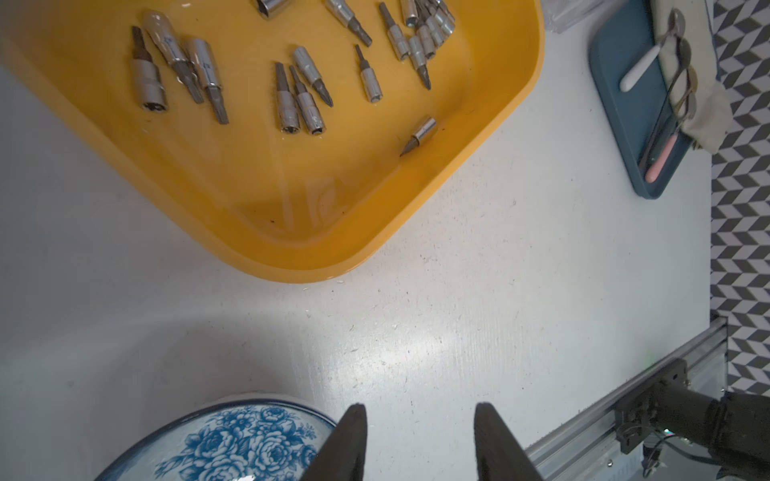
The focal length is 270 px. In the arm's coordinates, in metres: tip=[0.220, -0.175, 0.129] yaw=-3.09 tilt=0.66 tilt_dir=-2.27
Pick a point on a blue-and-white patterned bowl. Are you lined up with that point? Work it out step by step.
Blue-and-white patterned bowl: pixel (252, 439)
Where the gripper would land if lowered vertically: (325, 325)
Offset right in the image ≈ -0.047 m
Offset up in the image ≈ -0.053 m
Image right, in the arm's axes = (cos(yaw), sin(yaw)) = (cos(-3.09), sin(-3.09)) = (-0.999, -0.052)
Image up, in the arm's axes = (-sin(yaw), cos(yaw)) = (0.052, -0.999)
Move = offset right × image right + offset up × image up = -0.047 × (-0.999, -0.052) + (-0.053) × (0.052, -0.999) = (0.044, 0.055) m
New position = tip + move = (0.220, -0.175) + (0.044, 0.055) = (0.264, -0.120) m
Length of the move = √(0.044² + 0.055²) = 0.070 m
Lined up (within 0.02 m)? 0.070 ≥ 0.02, so no
